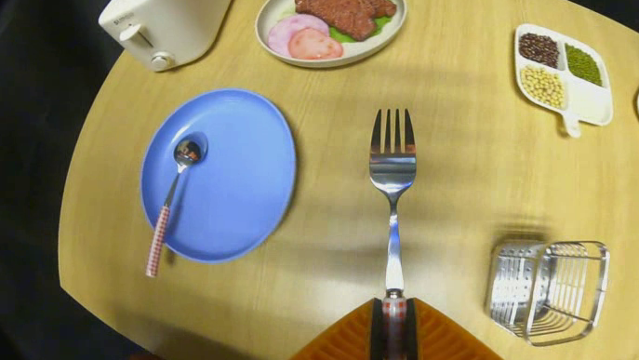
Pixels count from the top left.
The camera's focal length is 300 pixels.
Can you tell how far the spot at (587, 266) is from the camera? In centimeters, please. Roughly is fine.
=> 23
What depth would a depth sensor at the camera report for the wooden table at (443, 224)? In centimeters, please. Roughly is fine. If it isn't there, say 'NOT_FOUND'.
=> 29
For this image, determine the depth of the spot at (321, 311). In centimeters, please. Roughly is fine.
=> 29
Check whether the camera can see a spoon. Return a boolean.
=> true
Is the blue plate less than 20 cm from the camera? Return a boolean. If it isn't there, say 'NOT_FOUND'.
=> false
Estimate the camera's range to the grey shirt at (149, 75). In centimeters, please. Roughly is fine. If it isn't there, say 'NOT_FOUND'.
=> NOT_FOUND
